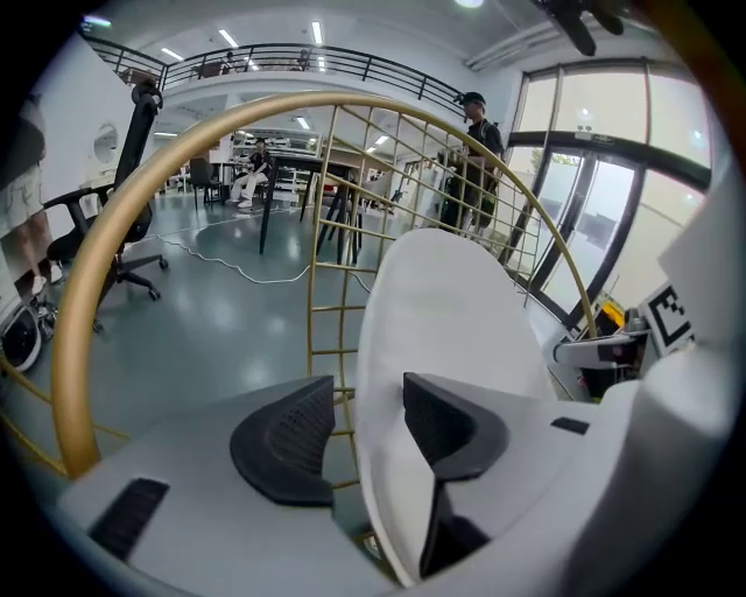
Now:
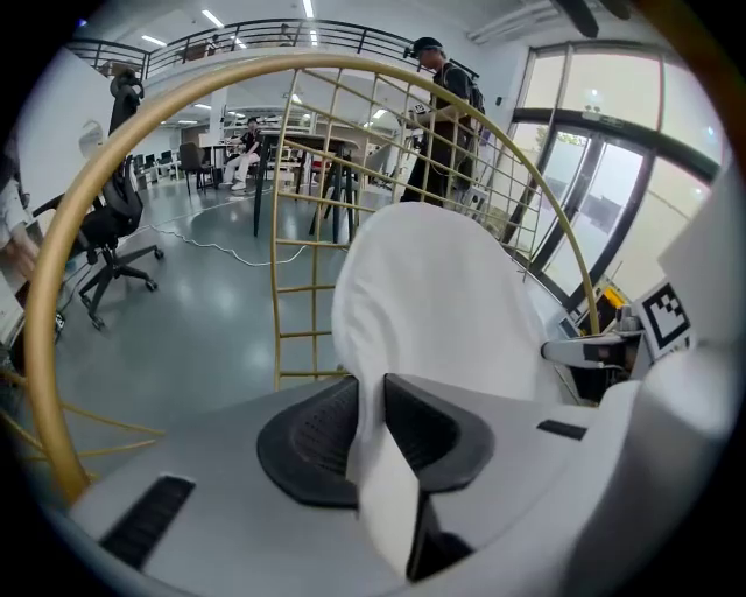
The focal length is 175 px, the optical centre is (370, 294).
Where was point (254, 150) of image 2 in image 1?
[262, 171]
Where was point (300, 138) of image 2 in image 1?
[306, 161]
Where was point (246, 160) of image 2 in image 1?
[253, 179]
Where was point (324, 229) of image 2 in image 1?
[327, 250]
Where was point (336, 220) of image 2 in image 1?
[340, 243]
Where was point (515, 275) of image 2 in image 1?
[517, 296]
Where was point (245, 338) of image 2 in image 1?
[245, 354]
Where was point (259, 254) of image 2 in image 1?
[265, 272]
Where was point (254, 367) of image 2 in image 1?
[250, 381]
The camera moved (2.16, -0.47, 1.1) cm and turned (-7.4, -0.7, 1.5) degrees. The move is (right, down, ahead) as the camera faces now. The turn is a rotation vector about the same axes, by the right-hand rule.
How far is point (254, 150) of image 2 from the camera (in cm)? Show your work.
Match in image 1: (262, 171)
Lens distortion: too large to triangulate
Estimated depth ≈ 212.5 cm
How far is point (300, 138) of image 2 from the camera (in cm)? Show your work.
Match in image 1: (306, 161)
Lens distortion: too large to triangulate
Estimated depth ≈ 80.2 cm
